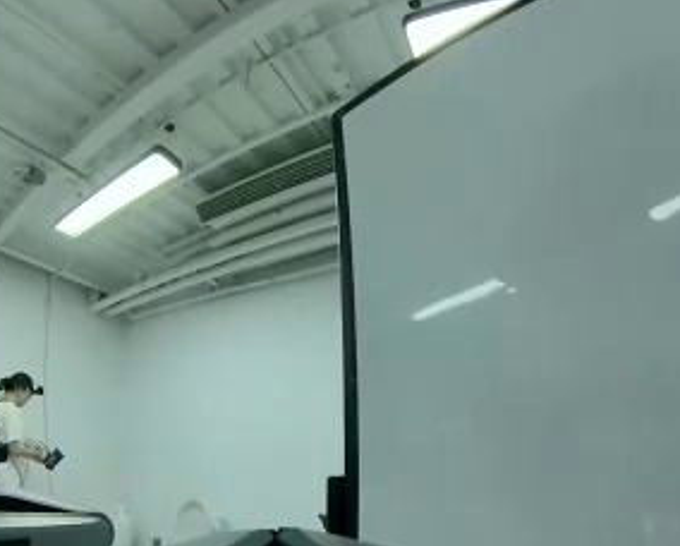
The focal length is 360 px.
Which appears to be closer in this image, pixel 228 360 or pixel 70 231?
pixel 70 231

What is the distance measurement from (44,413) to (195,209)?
239.7cm

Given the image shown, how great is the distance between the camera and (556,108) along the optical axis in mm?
370

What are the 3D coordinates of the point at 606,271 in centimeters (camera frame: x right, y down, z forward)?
(23.2, -1.0, 29.2)

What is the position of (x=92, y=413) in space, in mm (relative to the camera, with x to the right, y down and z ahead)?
(-2449, 1315, 2879)

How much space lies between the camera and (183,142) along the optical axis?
1.949 metres

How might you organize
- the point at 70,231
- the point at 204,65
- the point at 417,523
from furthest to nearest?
1. the point at 70,231
2. the point at 204,65
3. the point at 417,523

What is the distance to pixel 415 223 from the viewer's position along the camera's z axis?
439 millimetres

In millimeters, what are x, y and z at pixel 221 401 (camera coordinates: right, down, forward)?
(-918, 987, 2595)

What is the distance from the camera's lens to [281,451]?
88.44 inches

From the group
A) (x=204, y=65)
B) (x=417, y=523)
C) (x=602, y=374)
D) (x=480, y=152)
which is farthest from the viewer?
(x=204, y=65)

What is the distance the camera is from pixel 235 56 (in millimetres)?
1544

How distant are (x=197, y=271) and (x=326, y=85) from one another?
64.57 inches

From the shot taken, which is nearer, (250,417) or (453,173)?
(453,173)

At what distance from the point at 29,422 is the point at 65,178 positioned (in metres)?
2.284

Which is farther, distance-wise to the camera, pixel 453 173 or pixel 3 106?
pixel 3 106

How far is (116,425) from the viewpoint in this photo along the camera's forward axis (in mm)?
3047

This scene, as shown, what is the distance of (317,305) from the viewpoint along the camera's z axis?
8.395ft

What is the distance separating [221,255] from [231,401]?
1.119 m

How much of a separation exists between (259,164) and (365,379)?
1.974 m

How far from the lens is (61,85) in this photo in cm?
148.4

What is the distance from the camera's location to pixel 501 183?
0.387 meters

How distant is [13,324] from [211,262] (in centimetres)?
209.3
